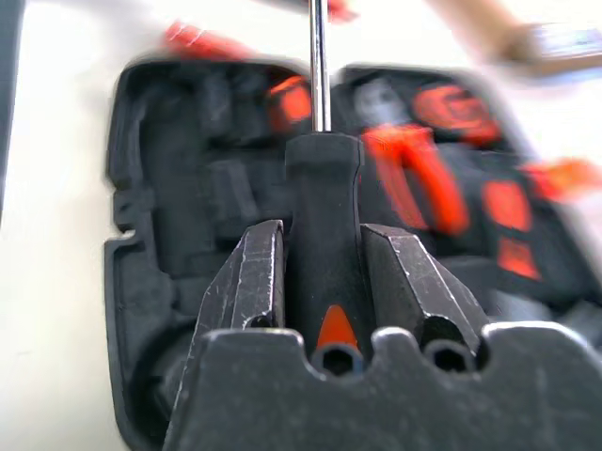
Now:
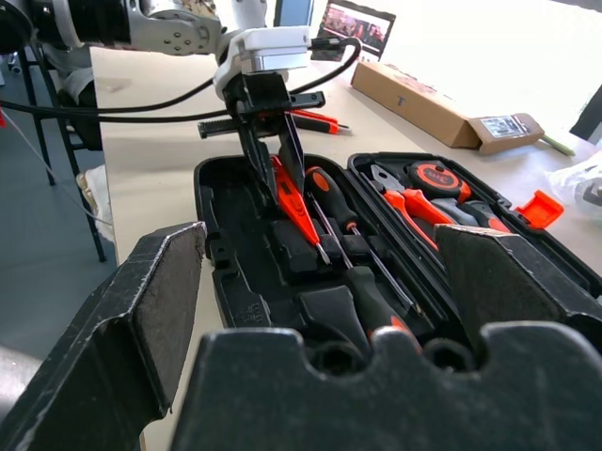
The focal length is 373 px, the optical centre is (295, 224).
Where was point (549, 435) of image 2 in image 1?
on the gripper
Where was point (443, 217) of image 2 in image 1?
[445, 173]
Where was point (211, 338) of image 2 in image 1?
on the gripper
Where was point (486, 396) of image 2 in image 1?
on the gripper
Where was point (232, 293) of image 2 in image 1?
[128, 270]
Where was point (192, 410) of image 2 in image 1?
on the gripper
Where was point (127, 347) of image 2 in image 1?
on the gripper
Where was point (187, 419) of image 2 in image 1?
on the gripper
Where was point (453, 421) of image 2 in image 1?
on the gripper
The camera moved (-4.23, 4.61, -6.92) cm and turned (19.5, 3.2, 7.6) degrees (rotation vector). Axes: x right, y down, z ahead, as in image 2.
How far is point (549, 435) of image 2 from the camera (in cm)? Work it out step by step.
Same point in image 1: it moves with the camera, so can't triangulate
Depth by eye ≈ 4.0 cm
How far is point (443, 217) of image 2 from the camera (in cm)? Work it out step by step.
Same point in image 1: (445, 173)
Lens distortion: small
With the camera's turn undone = (445, 173) rotated by (-19.5, -3.2, -7.6) degrees = (422, 283)
Shift in y = 283 − 217 = 66 px
Pixels from centre = 283 − 224 = 59 px
Depth = (focal length × move down − pixels from centre × move ahead) ÷ shift = (373 × 4.61 − 59 × (-6.92)) ÷ 66 = (1719.53 − (-408.28)) ÷ 66 = 2127.81 ÷ 66 = 32.2 cm
